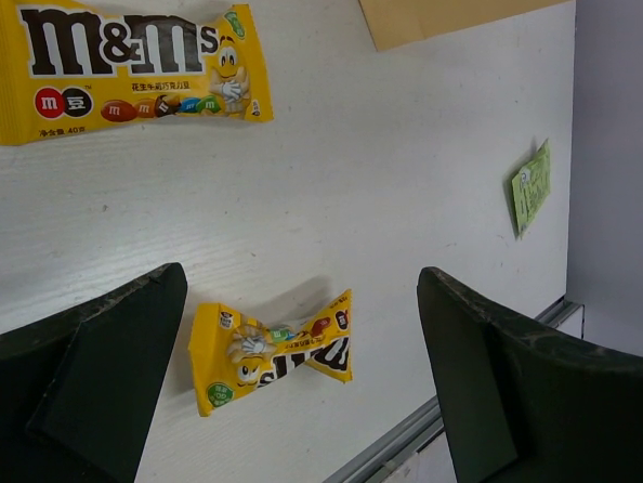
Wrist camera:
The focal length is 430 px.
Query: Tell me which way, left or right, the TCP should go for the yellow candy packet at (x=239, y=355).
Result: Left.
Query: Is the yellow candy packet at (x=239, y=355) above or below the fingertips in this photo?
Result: Below.
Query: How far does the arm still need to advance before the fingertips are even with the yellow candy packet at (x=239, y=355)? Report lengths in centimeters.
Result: 1.2 centimeters.
